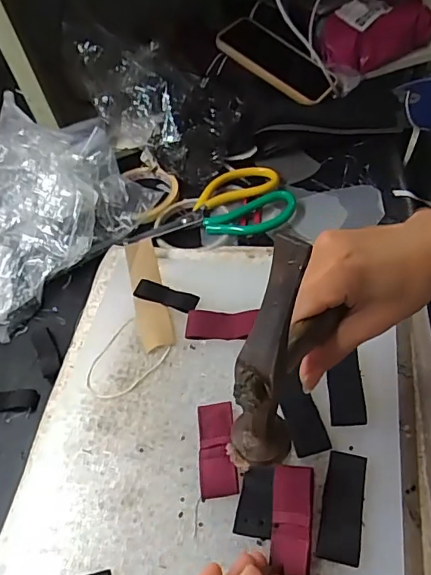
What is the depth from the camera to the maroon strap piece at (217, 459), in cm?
34.8
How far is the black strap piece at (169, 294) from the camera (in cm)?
43.3
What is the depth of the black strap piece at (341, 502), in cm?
31.7
